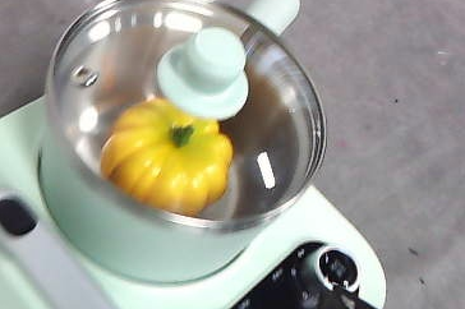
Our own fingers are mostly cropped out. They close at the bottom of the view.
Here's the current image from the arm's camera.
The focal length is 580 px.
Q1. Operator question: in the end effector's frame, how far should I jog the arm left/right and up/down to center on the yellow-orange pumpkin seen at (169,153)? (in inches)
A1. 0.4 to the right, 1.4 down

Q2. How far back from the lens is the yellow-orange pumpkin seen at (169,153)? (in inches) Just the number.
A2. 12.8

